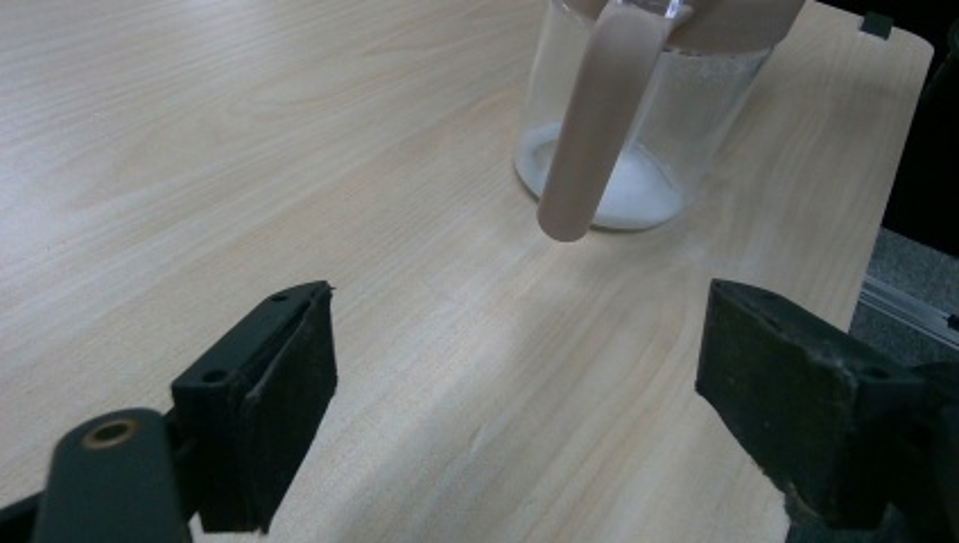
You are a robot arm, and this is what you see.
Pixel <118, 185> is 0 millimeters above the work surface.
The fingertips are 45 millimeters off the work surface.
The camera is 135 millimeters above the work surface.
